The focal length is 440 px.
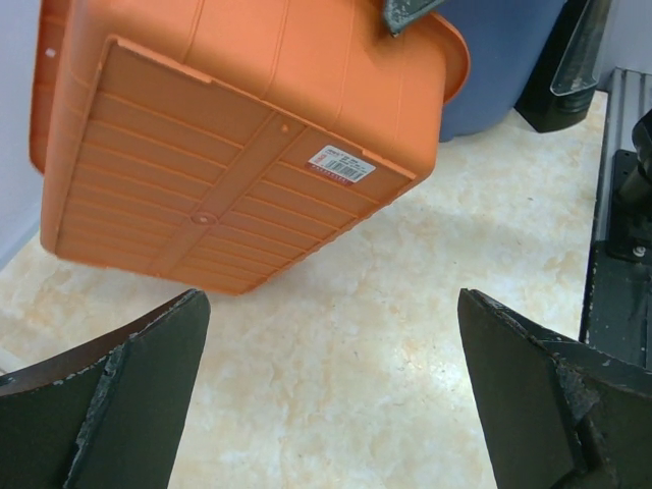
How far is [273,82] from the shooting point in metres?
0.23

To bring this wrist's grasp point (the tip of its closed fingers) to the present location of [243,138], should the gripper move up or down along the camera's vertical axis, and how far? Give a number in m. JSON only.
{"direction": "up", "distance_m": 0.082}

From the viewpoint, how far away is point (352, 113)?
0.25 meters

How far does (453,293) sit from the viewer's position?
53.6 cm

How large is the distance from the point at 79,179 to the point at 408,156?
0.22 meters

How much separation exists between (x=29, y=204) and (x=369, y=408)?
53.9 centimetres

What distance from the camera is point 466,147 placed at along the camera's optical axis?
672 mm

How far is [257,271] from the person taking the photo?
44.5 cm

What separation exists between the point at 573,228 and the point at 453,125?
0.22m

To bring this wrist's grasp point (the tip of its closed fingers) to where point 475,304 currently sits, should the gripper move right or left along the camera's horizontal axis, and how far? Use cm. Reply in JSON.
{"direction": "right", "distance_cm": 4.3}

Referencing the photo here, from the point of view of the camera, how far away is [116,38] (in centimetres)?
20.1

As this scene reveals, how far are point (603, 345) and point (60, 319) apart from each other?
64.0cm

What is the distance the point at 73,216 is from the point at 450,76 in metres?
0.31

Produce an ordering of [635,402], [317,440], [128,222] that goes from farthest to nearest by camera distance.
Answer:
[317,440]
[128,222]
[635,402]

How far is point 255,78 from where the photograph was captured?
0.23 m

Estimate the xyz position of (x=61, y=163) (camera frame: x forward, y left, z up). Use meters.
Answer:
(0.282, 0.170, 0.052)

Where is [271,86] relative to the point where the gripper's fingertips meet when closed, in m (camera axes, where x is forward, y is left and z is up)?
(0.081, 0.030, 0.102)

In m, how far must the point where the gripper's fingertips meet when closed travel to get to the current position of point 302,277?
0.41

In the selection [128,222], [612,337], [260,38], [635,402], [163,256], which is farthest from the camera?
[612,337]

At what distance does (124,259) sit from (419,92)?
0.30m

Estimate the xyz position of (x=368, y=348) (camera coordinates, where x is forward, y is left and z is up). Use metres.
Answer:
(0.500, -0.048, -0.119)

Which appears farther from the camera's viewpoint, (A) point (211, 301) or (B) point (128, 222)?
(A) point (211, 301)

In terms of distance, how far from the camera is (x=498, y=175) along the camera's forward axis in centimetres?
63.8

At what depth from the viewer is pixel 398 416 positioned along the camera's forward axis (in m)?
0.46

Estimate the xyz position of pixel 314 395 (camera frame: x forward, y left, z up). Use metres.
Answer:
(0.472, 0.013, -0.162)

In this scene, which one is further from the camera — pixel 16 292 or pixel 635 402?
pixel 16 292
